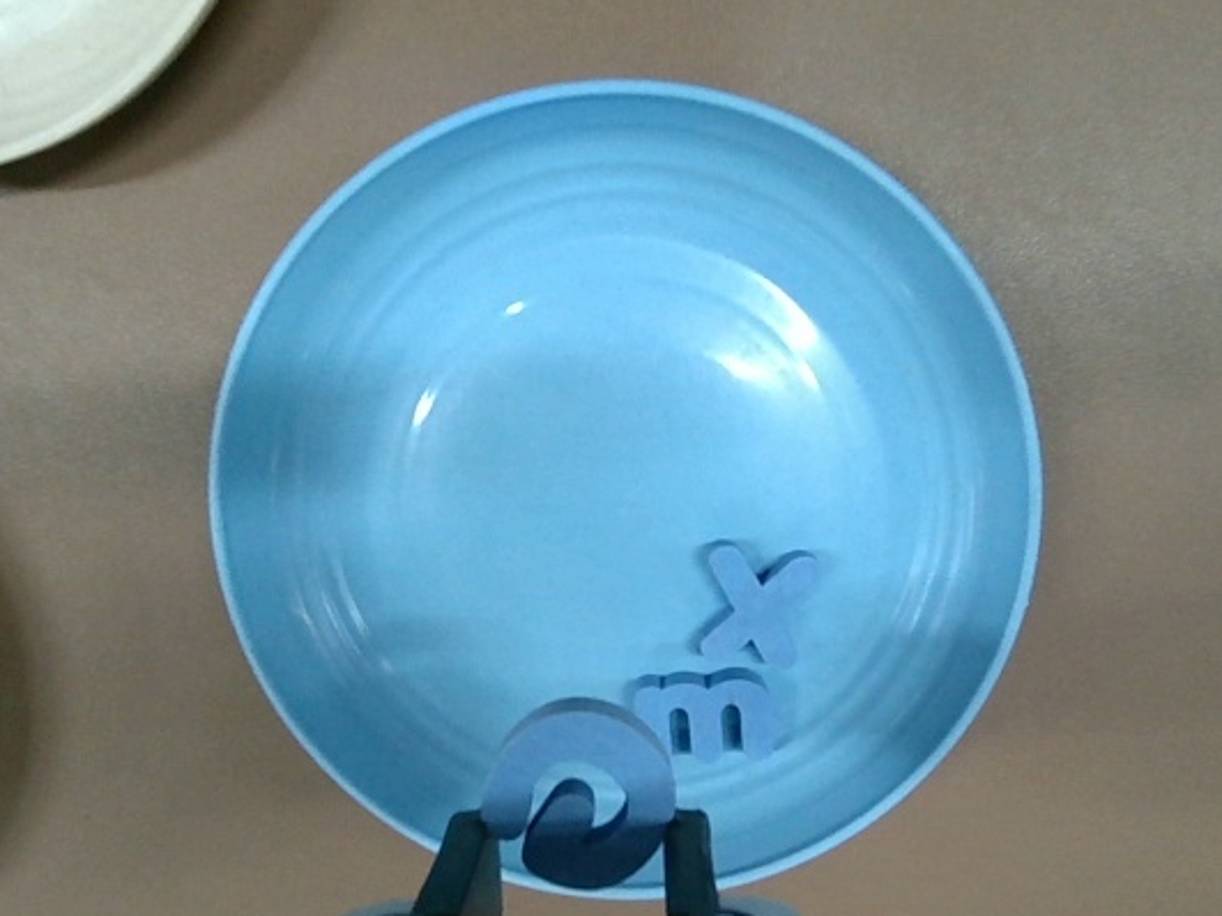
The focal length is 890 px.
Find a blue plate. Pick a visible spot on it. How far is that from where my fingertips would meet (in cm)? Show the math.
Where the fingertips would meet: pixel (578, 854), depth ≈ 16.4 cm
Blue plate: pixel (615, 330), depth ≈ 22.4 cm
Forward = object depth − fingertip depth = 22.4 − 16.4 = 6.0 cm
Right of the fingertips ≈ 0.5 cm
Down from the fingertips ≈ -11.0 cm
Straight-line distance = √(forward² + right² + down²) = √(6.0² + 0.5² + (-11.0)²) = 12.5 cm
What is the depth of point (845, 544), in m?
0.233
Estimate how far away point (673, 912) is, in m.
0.125
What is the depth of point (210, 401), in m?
0.237
